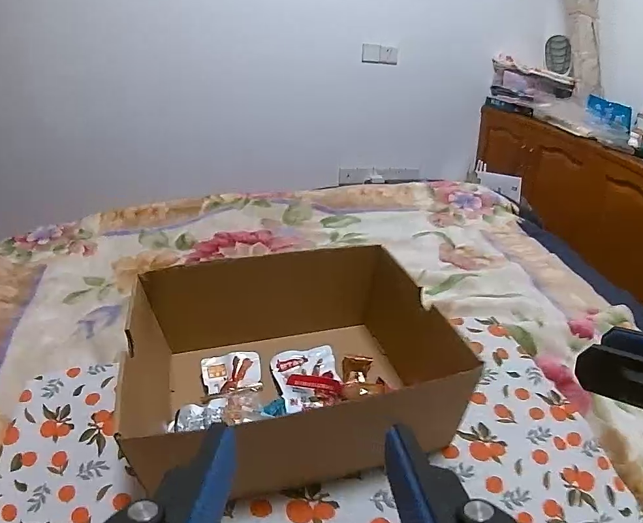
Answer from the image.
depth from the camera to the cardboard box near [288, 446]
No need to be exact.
~29 centimetres

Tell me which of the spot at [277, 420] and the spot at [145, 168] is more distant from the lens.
the spot at [145, 168]

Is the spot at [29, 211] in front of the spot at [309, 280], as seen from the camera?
no

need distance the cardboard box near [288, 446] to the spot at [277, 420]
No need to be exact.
~4 centimetres

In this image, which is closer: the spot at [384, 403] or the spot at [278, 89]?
the spot at [384, 403]

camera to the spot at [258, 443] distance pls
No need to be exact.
~28 centimetres

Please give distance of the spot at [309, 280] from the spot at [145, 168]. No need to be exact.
~143 centimetres

